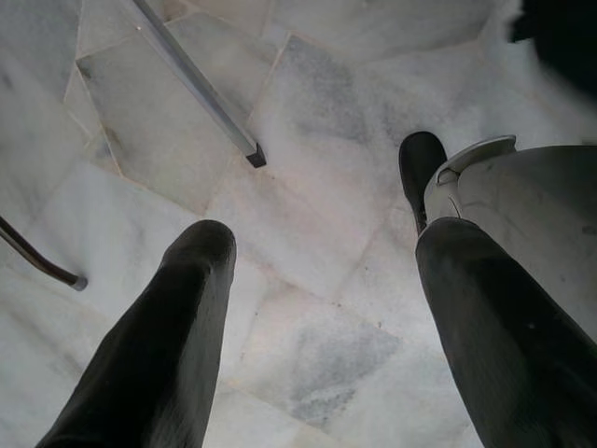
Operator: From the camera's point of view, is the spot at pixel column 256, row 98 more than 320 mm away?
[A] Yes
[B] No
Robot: A
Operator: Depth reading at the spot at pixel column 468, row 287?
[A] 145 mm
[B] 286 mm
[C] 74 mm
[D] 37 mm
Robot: C
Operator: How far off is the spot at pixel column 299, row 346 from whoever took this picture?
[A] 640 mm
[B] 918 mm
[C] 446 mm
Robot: A
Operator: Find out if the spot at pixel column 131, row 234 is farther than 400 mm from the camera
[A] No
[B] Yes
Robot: B
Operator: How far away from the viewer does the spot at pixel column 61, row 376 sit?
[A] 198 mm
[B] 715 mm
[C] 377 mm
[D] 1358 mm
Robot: B
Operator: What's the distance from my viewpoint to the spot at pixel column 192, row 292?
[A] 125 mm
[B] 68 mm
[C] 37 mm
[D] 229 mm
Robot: B
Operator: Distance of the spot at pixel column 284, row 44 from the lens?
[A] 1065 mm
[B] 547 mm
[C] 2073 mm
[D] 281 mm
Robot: B
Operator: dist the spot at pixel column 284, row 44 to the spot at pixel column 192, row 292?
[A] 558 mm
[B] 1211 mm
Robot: A
